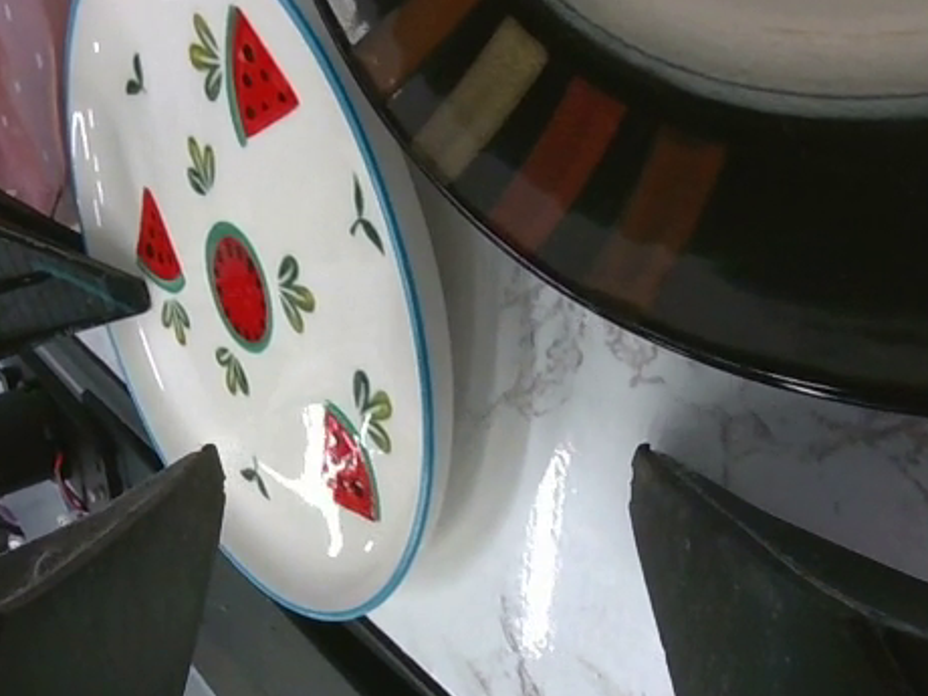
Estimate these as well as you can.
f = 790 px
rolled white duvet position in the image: not in view
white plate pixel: 263,218
